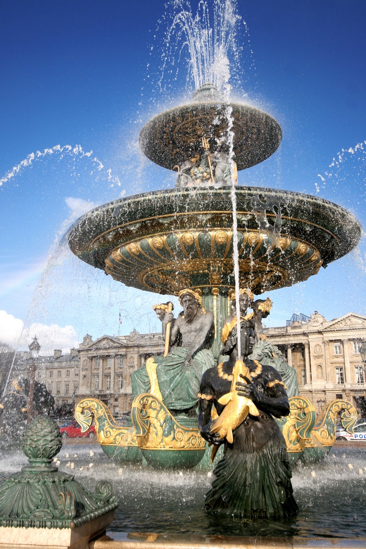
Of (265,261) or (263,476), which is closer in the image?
(263,476)

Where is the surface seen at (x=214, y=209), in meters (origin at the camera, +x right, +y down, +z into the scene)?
(0.40, -0.84, 6.64)

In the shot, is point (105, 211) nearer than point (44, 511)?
No

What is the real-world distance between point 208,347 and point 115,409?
65.4m

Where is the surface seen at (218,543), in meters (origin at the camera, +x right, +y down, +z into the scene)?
(0.17, 1.32, 2.54)

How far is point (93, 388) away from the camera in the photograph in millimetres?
72188

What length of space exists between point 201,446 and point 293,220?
10.4 feet

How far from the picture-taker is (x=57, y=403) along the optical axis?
235 ft

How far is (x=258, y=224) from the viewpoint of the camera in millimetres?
6867

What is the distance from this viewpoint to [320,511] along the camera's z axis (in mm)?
4105

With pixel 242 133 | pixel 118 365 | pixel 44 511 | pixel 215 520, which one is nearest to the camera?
pixel 44 511

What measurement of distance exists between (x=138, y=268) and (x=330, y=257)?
10.4 ft

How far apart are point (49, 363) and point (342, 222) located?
71927mm

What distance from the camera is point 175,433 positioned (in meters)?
6.30

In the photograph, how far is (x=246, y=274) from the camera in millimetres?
7895

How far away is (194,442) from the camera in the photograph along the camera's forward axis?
6410 millimetres

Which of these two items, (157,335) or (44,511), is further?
(157,335)

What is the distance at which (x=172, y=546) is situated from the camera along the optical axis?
2.53m

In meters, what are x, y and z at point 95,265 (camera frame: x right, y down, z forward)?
(-1.50, -0.15, 8.88)

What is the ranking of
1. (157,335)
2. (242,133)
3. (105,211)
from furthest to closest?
1. (157,335)
2. (242,133)
3. (105,211)

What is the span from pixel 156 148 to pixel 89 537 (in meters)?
7.90

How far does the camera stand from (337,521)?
148 inches

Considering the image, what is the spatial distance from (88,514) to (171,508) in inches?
70.6
